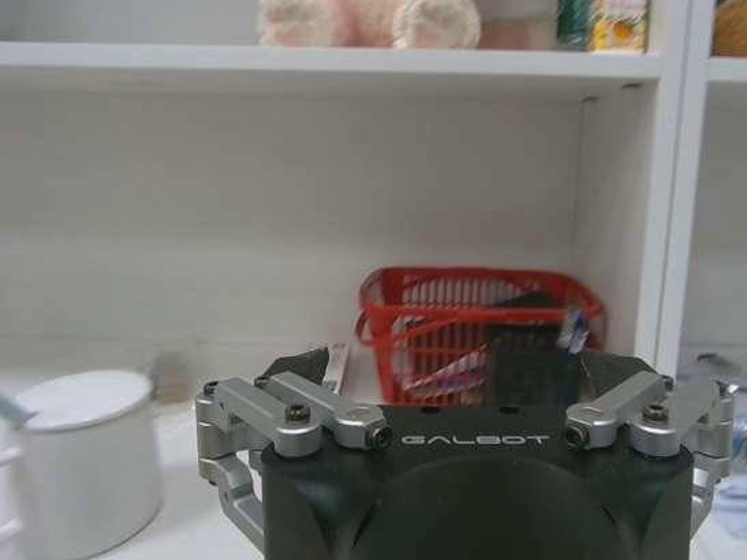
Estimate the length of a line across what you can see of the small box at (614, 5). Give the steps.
Physical span ~ 4.5 cm
Opposite edges: (593, 5), (649, 7)
Span in the image = sqrt((649 - 593)**2 + (7 - 5)**2) = 56 px
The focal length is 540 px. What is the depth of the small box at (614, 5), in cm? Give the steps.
Depth = focal length * physical span / span in the image = 540 * 4.5 / 56 = 43.4 cm
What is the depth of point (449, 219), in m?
0.678
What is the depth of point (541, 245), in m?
0.681
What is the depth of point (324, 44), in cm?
46.2
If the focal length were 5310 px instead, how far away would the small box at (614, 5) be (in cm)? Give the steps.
Depth = focal length * physical span / span in the image = 5310 * 4.5 / 56 = 426.7 cm
